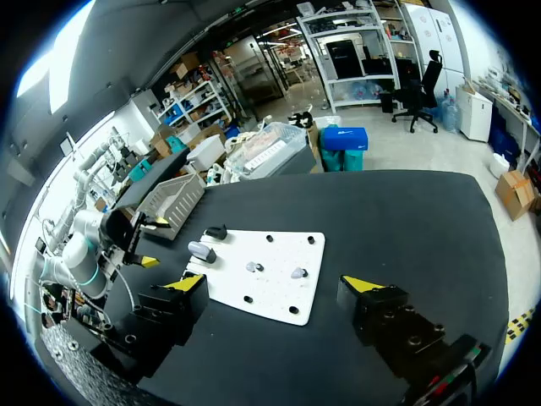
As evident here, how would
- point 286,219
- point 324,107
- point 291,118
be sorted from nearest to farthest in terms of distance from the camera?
point 286,219 < point 291,118 < point 324,107

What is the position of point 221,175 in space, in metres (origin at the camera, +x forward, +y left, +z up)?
(1.067, 0.327, 0.231)

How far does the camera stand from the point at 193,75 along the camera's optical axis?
2.491 metres

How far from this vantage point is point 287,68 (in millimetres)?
4420

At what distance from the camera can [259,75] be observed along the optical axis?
427.9 centimetres

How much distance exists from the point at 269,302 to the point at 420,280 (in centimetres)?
23.7

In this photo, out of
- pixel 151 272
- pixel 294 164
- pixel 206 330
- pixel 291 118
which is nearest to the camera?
pixel 206 330

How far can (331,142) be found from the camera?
1162 mm

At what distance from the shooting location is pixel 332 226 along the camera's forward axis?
31.1 cm

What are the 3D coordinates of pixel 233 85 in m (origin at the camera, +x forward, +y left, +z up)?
(2.865, 0.812, 2.547)

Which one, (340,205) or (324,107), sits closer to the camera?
(340,205)

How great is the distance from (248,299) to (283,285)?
63mm

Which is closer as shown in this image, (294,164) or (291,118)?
(294,164)

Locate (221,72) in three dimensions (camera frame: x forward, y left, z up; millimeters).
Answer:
(2451, 968, 2601)

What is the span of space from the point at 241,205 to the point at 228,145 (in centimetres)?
122.7

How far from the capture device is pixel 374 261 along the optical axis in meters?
0.236

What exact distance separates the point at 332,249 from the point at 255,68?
5.923 meters

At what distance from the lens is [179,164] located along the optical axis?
137.2cm

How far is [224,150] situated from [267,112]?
8.974ft

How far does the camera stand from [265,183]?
1.585ft

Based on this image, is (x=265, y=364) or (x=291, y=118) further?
(x=291, y=118)

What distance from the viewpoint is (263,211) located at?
0.410 meters

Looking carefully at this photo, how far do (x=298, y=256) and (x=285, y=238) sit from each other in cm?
5.0
